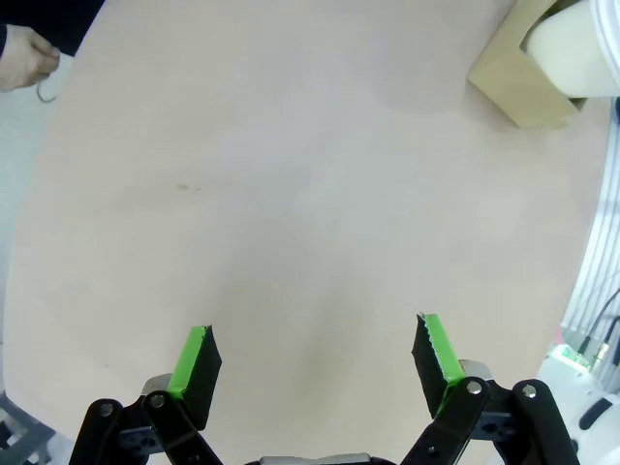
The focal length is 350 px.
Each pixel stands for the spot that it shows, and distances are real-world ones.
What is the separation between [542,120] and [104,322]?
18.47 inches

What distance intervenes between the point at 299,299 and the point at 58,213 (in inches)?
9.98

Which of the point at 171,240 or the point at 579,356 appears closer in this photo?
the point at 171,240

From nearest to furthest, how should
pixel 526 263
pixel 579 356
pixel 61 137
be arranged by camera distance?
pixel 61 137
pixel 526 263
pixel 579 356

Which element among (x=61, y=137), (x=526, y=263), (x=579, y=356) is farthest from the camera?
(x=579, y=356)

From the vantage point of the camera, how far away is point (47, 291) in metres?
0.29

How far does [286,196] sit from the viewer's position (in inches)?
11.91

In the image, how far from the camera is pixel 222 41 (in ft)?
0.94

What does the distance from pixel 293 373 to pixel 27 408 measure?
0.34 m

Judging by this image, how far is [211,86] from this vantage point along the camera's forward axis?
0.949 feet

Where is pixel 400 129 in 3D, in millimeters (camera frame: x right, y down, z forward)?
(84, -100, 306)

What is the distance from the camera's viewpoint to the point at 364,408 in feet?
1.06

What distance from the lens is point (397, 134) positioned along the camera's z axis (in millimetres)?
306

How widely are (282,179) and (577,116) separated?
0.36 metres

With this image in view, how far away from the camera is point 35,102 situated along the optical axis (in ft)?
3.37

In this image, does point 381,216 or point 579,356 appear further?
point 579,356

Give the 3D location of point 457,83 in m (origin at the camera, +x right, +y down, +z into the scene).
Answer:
(0.148, -0.154, 0.307)

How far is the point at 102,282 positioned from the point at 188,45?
0.24 metres

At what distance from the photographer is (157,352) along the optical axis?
0.993 ft

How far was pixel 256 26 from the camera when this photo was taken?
0.29 metres

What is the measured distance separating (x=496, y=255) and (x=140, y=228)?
1.131ft

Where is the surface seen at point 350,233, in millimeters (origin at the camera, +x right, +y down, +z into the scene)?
(36, -3, 309)

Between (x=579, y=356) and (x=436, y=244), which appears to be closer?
(x=436, y=244)
